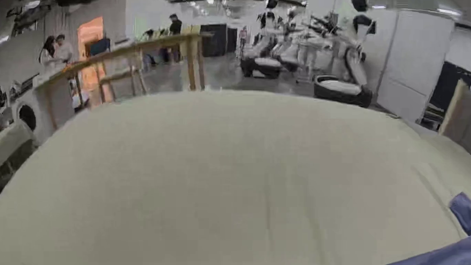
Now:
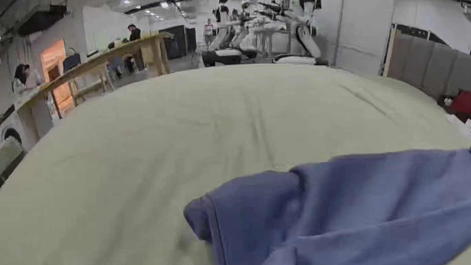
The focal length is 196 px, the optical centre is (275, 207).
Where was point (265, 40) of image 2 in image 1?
[307, 56]
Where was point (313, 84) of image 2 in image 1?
[392, 175]
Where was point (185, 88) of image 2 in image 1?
[210, 143]
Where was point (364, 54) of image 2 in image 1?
[410, 89]
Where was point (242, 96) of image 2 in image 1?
[303, 213]
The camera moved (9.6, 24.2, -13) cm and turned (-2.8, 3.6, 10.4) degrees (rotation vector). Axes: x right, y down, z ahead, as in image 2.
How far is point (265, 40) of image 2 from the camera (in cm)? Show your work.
In image 1: (307, 56)
Lens distortion: too large to triangulate
Estimated depth ≈ 317.2 cm
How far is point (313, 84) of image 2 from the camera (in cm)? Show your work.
In image 1: (392, 175)
Lens distortion: too large to triangulate
Estimated depth ≈ 51.3 cm
